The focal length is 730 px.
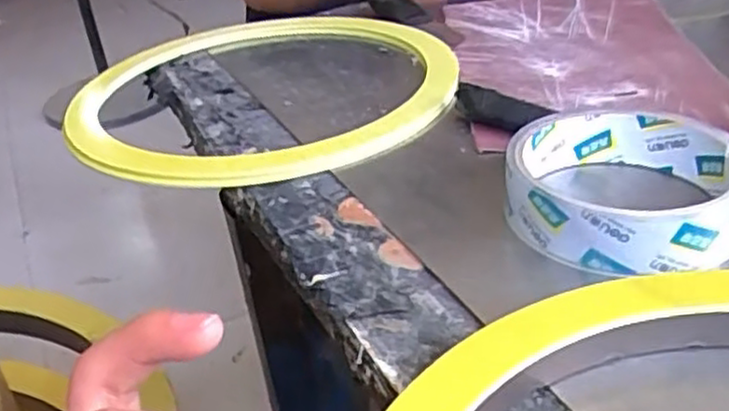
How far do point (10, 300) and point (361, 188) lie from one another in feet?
2.939

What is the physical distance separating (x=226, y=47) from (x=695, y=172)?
314 millimetres

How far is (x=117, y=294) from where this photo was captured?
1571 millimetres

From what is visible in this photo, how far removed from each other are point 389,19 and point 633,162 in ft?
0.739

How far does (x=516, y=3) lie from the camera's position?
0.514 m

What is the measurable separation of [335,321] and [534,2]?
0.337 meters

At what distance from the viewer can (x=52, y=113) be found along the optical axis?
7.099ft

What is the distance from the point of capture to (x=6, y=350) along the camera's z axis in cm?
107.5

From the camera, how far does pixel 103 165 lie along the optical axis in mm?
359

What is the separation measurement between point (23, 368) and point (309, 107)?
87.1 centimetres

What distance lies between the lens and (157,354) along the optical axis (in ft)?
0.551

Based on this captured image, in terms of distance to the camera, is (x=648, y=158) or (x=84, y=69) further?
(x=84, y=69)

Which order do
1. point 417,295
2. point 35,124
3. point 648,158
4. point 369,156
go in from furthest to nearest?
point 35,124 → point 369,156 → point 648,158 → point 417,295

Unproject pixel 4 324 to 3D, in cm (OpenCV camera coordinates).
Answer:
(-53.5, 17.7, 106.6)

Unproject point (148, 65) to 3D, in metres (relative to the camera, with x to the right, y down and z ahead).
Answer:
(-0.142, -0.092, 0.475)

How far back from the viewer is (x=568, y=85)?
409mm

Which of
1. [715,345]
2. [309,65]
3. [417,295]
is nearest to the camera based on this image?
[715,345]

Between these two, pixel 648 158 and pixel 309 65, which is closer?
pixel 648 158

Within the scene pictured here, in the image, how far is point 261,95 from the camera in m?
0.420

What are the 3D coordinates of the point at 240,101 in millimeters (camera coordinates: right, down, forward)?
(-71, -60, 418)

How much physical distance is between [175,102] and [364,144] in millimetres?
140

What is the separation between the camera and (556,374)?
8.61 inches
